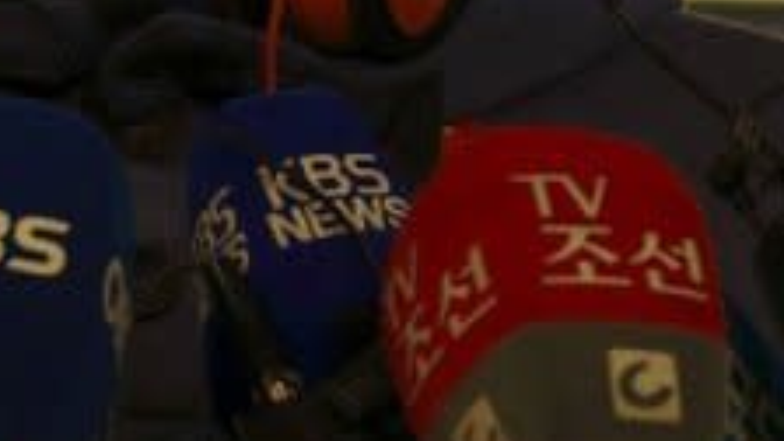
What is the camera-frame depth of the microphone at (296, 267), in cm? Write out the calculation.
Edge pixels: (300, 89), (300, 383)
Actual size across the line of sight ≈ 7.4 cm
Size in the image = 383 - 89 = 294 px
Focal length ≈ 7750 px
Distance from the camera = focal length × actual size / size in the image = 7750 × 7.4 / 294 = 195.1 cm
